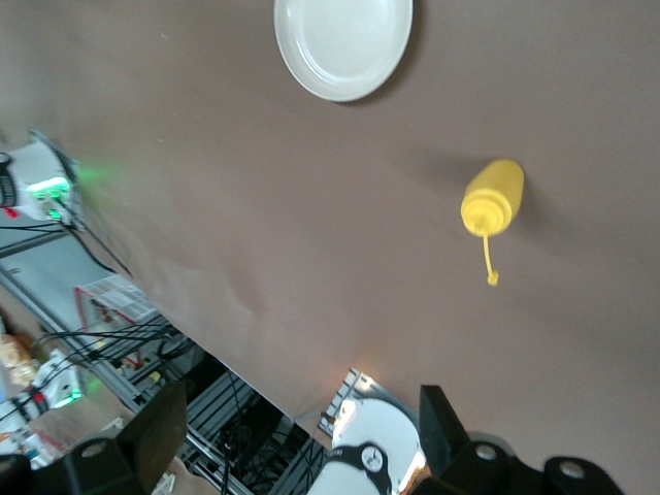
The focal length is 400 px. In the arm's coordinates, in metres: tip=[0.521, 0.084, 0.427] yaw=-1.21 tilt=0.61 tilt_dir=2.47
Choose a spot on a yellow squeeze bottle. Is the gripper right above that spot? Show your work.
Yellow squeeze bottle: at (493, 195)
Where the gripper would land: (469, 208)
Offset right in the picture ≈ 0.020 m
Offset up in the picture ≈ 0.015 m
Picture right, in the arm's axes = (cos(yaw), sin(yaw)) = (cos(-1.21), sin(-1.21)) = (0.353, -0.936)
Picture up, in the arm's axes = (-sin(yaw), cos(yaw)) = (0.936, 0.353)
Move = offset right * picture right + offset up * picture up = 0.020 * (0.353, -0.936) + 0.015 * (0.936, 0.353) = (0.021, -0.013) m
New position = tip + move = (0.521, 0.084) + (0.021, -0.013) = (0.542, 0.071) m
Distance to move = sqrt(0.021^2 + (-0.013)^2) = 0.025 m
Lined up (within 0.02 m)? 0.025 >= 0.02, so no
